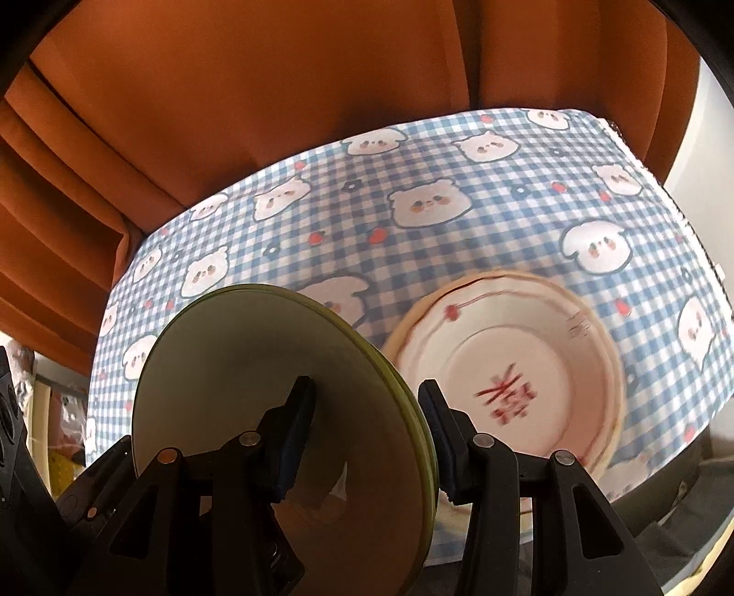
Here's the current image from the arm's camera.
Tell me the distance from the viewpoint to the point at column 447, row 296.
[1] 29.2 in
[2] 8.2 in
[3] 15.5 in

[2] 8.2 in

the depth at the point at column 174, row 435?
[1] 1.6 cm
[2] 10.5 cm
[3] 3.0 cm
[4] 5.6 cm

[2] 10.5 cm

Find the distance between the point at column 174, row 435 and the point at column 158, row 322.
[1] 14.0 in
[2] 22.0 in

[1] 14.0 in

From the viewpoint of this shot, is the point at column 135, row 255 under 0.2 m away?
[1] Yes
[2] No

[2] No

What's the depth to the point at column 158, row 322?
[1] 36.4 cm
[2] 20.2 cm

[1] 36.4 cm

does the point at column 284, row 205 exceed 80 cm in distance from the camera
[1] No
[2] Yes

[1] No

